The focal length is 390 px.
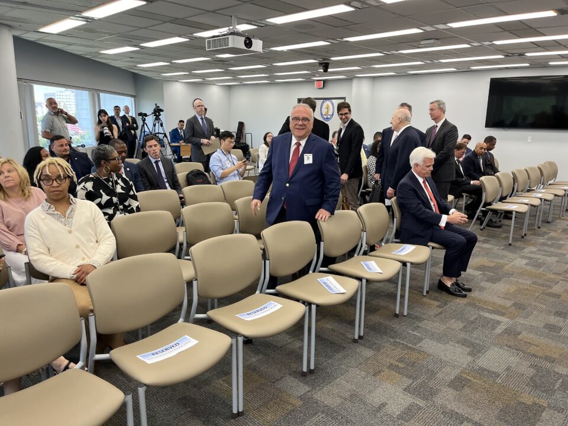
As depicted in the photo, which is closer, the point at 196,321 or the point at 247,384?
the point at 247,384

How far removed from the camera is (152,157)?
14.7 ft

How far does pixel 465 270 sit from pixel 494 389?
1652mm

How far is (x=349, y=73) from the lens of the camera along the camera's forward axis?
498 inches

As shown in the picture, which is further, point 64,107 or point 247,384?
point 64,107

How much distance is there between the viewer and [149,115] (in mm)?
14453

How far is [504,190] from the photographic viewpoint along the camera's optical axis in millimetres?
6113

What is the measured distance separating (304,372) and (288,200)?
1338mm

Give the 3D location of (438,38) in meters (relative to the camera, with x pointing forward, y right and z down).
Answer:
(7.14, 2.79, -3.16)

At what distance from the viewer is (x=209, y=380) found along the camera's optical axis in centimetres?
243

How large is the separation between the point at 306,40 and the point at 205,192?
4731mm

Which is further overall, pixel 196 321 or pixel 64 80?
pixel 64 80

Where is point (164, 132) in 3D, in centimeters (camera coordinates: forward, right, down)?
(1327, -401, -270)

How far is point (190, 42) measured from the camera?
8.11 m

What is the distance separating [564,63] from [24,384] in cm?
1176

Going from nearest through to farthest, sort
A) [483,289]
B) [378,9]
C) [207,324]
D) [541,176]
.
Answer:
[207,324] < [483,289] < [378,9] < [541,176]

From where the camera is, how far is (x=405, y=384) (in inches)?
95.8

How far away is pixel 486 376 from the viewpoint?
254 centimetres

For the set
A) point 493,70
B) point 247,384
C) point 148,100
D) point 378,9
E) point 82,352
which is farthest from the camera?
point 148,100

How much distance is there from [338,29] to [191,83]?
428 inches

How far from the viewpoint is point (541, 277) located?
14.1 ft

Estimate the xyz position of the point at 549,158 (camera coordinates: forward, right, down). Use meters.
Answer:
(10.26, 6.92, -1.42)

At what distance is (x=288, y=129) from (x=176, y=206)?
5.56 ft
